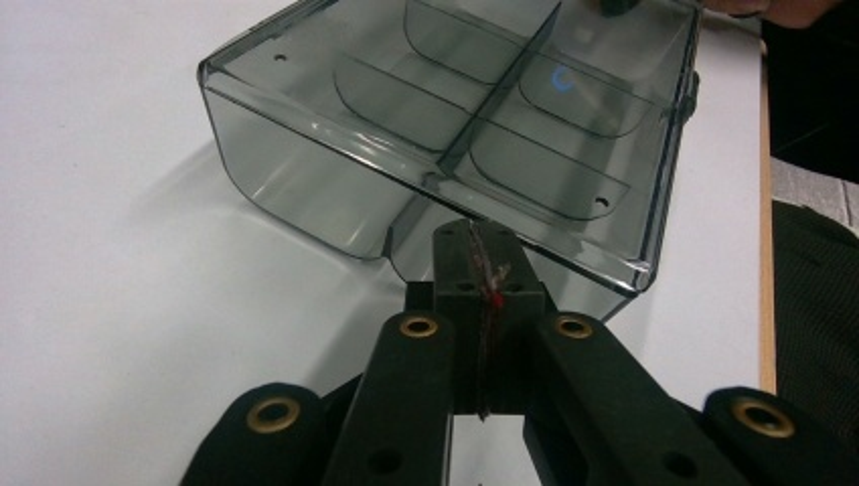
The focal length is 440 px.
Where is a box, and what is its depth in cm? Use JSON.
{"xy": [412, 114], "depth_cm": 19.0}
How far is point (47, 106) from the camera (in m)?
0.160
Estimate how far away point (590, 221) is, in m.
0.166
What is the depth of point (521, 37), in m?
0.246
